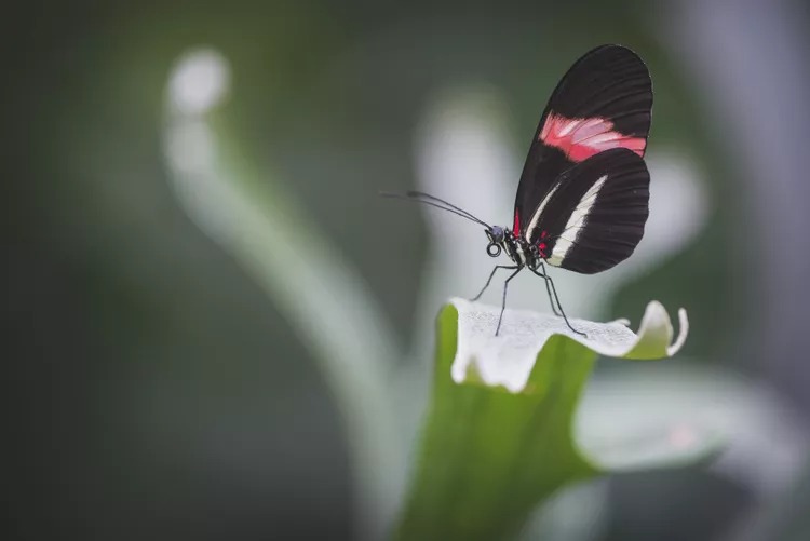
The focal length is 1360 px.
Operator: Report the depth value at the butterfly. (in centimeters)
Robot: The distance between the camera and the butterfly comes out to 22.2 cm.
